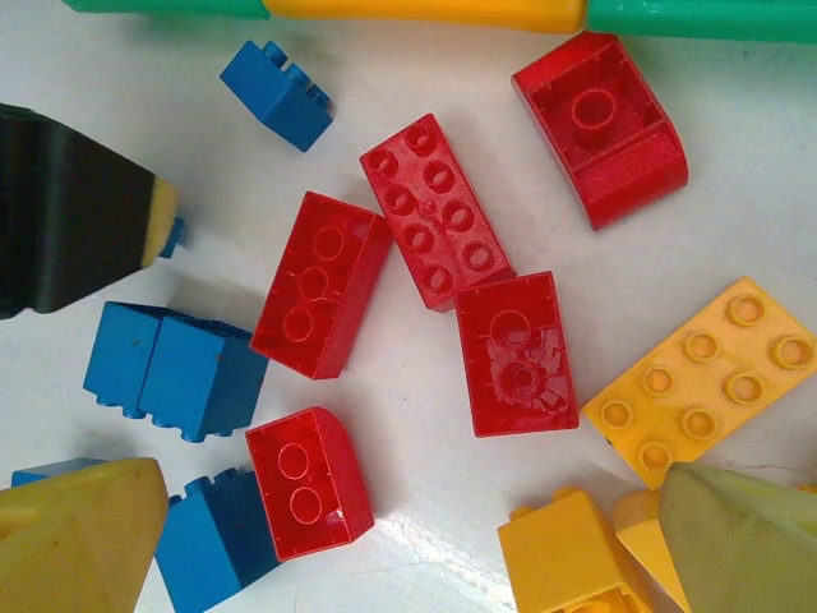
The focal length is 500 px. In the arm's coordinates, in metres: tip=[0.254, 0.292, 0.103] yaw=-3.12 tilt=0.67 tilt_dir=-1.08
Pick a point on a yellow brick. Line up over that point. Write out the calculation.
Yellow brick: at (562, 556)
Where the gripper would land: (483, 439)
Error right in the picture ≈ 0.022 m
Error up in the picture ≈ -0.032 m
Picture right, in the arm's axes = (cos(yaw), sin(yaw)) = (cos(-3.12), sin(-3.12)) = (-1.000, -0.022)
Picture up, in the arm's axes = (-sin(yaw), cos(yaw)) = (0.022, -1.000)
Move = error right · picture right + error up · picture up = 0.022 · (-1.000, -0.022) + (-0.032) · (0.022, -1.000) = (-0.023, 0.032) m
Target = tip + move = (0.254, 0.292) + (-0.023, 0.032) = (0.231, 0.324) m
Length of the move = √((-0.023)² + 0.032²) = 0.039 m
Lined up before the move (within 0.02 m)? 0.039 ≥ 0.02, so no
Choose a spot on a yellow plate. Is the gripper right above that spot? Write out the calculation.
Yellow plate: at (702, 377)
Where the gripper would land: (483, 439)
Error right in the picture ≈ 0.063 m
Error up in the picture ≈ 0.020 m
Picture right, in the arm's axes = (cos(yaw), sin(yaw)) = (cos(-3.12), sin(-3.12)) = (-1.000, -0.022)
Picture up, in the arm's axes = (-sin(yaw), cos(yaw)) = (0.022, -1.000)
Move = error right · picture right + error up · picture up = 0.063 · (-1.000, -0.022) + 0.020 · (0.022, -1.000) = (-0.063, -0.021) m
Target = tip + move = (0.254, 0.292) + (-0.063, -0.021) = (0.191, 0.271) m
Length of the move = √((-0.063)² + (-0.021)²) = 0.066 m
Lined up (within 0.02 m)? 0.066 ≥ 0.02, so no
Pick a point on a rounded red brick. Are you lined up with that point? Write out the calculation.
Rounded red brick: at (307, 479)
Where the gripper would land: (483, 439)
Error right in the picture ≈ -0.065 m
Error up in the picture ≈ -0.019 m
Picture right, in the arm's axes = (cos(yaw), sin(yaw)) = (cos(-3.12), sin(-3.12)) = (-1.000, -0.022)
Picture up, in the arm's axes = (-sin(yaw), cos(yaw)) = (0.022, -1.000)
Move = error right · picture right + error up · picture up = -0.065 · (-1.000, -0.022) + (-0.019) · (0.022, -1.000) = (0.065, 0.020) m
Target = tip + move = (0.254, 0.292) + (0.065, 0.020) = (0.319, 0.312) m
Length of the move = √(0.065² + 0.020²) = 0.068 m
Lined up (within 0.02 m)? 0.068 ≥ 0.02, so no
